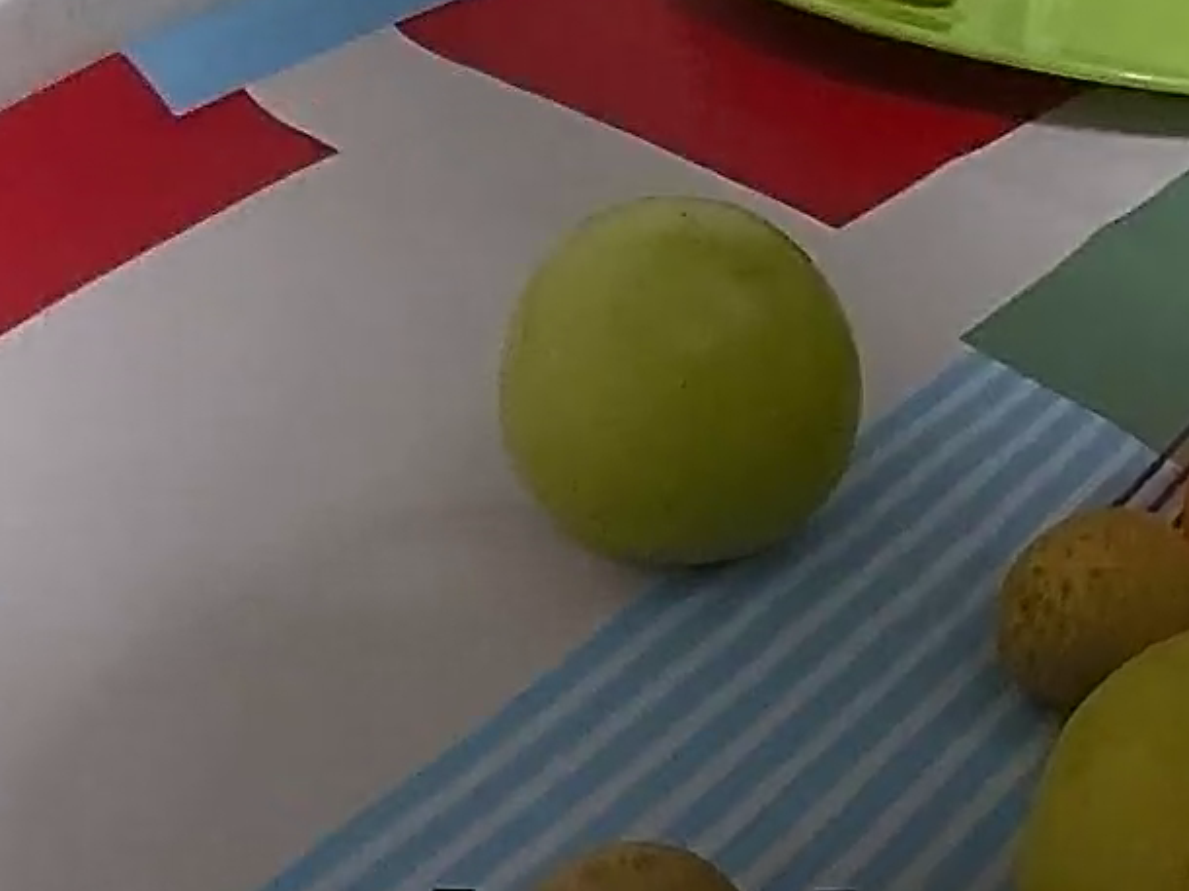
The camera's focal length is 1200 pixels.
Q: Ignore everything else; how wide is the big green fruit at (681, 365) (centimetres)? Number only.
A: 4.6
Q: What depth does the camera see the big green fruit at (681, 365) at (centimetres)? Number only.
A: 14.0
